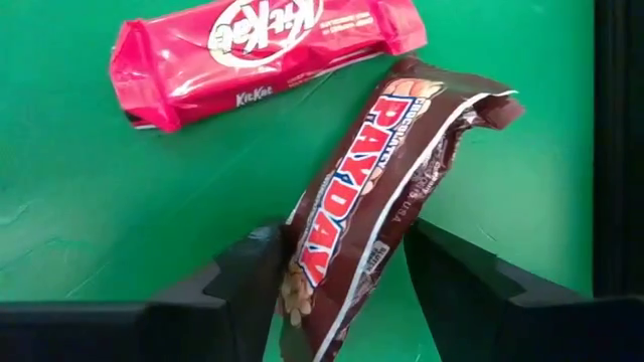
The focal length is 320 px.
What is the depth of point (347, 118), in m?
0.11
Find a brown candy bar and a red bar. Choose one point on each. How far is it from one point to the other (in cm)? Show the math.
Brown candy bar: at (387, 172), depth ≈ 8.1 cm
Red bar: at (267, 46), depth ≈ 8.8 cm
Offset across the image ≈ 4.7 cm
Depth offset = 8.8 − 8.1 = 0.7 cm
Straight-line distance = √(offset across the image² + depth offset²) = √(4.7² + 0.7²) = 4.8 cm
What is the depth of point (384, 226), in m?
0.08
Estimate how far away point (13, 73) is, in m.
0.10
